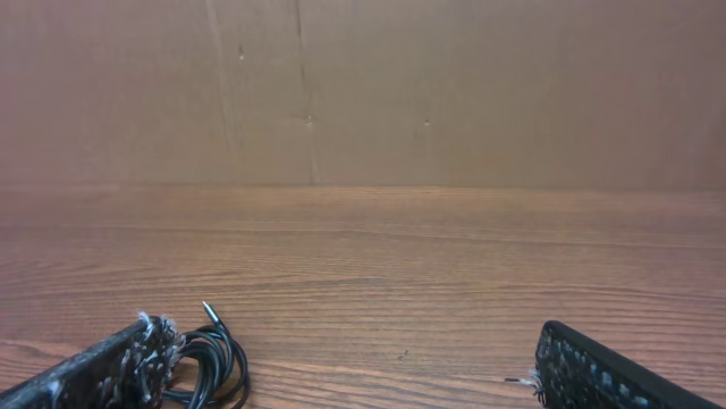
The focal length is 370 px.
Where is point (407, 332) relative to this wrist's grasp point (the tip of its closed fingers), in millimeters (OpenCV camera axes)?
(44, 83, 239)

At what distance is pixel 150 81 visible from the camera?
613 millimetres

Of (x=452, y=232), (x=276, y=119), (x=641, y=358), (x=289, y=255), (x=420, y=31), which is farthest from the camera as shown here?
(x=276, y=119)

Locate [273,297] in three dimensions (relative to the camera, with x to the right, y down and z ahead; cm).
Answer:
(-9.0, 9.9, 38.7)

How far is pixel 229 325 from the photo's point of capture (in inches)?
13.85

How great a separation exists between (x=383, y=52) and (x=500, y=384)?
45.5cm

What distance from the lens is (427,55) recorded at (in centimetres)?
53.9

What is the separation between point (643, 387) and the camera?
0.205ft

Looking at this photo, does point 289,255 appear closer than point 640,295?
No

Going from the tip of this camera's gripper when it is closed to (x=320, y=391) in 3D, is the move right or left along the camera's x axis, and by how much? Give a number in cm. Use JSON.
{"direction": "left", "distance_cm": 3.0}

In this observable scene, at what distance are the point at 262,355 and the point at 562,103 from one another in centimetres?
52.4

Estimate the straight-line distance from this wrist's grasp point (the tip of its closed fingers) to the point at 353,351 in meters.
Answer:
0.24

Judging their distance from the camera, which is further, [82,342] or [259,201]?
[259,201]

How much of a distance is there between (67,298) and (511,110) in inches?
24.44

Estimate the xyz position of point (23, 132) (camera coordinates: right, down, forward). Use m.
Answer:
(-0.633, -0.132, 0.687)

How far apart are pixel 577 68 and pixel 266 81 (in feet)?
1.53

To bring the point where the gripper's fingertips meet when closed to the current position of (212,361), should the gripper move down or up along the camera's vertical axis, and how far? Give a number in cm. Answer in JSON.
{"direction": "down", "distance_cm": 8.7}

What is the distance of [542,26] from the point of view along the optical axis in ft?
1.65

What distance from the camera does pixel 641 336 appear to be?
1.037ft

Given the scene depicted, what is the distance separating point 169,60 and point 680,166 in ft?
2.69

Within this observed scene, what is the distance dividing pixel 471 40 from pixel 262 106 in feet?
1.11

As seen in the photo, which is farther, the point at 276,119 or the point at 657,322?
the point at 276,119

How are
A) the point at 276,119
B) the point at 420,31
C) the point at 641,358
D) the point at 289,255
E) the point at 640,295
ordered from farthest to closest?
the point at 276,119
the point at 420,31
the point at 289,255
the point at 640,295
the point at 641,358

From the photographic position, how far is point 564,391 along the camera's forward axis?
84 mm

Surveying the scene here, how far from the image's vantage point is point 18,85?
647 mm

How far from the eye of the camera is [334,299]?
37.8 cm

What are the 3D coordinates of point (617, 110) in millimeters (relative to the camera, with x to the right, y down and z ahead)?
(378, -135, 536)
